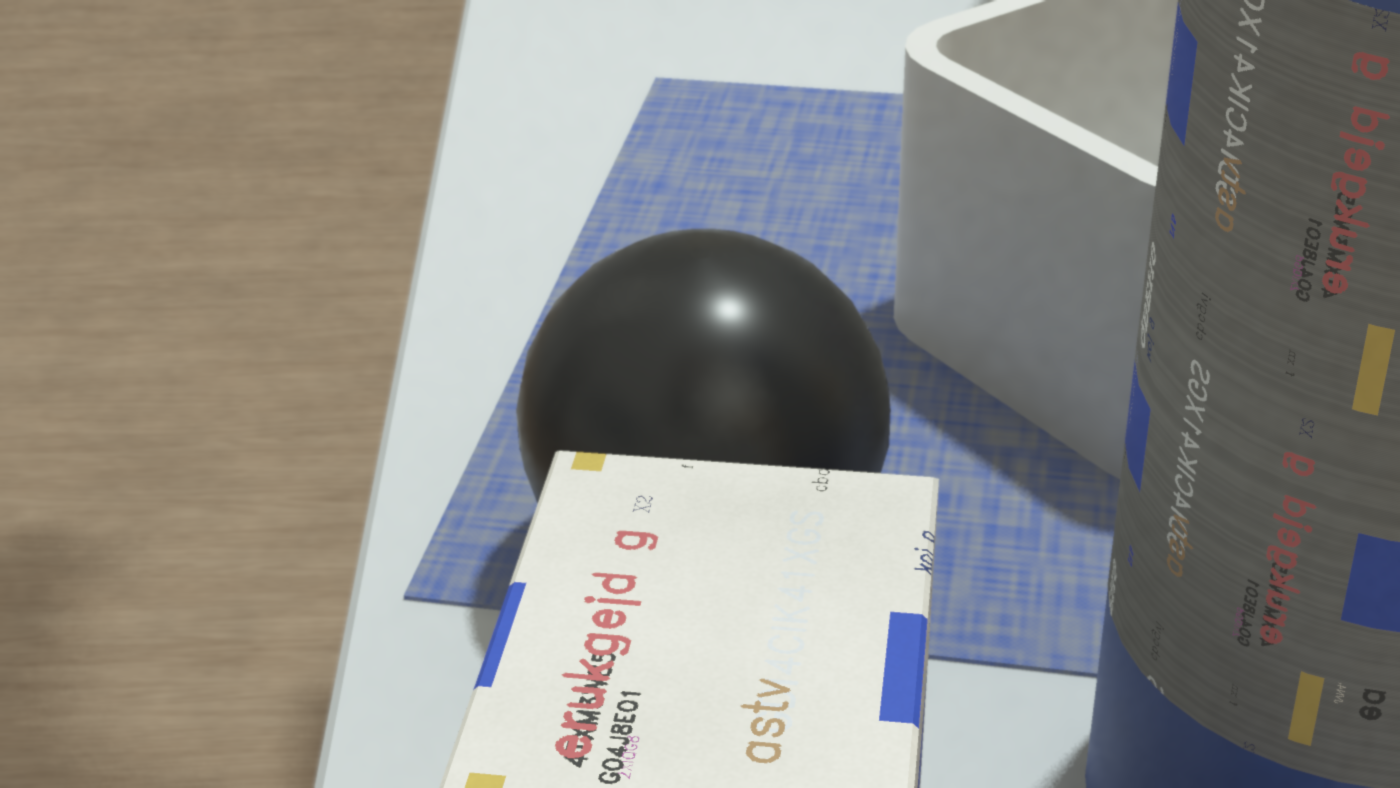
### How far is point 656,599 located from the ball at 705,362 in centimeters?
6.5 centimetres

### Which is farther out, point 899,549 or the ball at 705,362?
the ball at 705,362

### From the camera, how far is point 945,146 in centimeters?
41.5 centimetres

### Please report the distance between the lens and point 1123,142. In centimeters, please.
47.6 centimetres

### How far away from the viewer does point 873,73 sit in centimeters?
56.4 centimetres

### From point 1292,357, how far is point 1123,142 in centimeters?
23.3 centimetres

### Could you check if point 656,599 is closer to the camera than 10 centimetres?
no

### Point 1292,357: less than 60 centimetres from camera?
yes

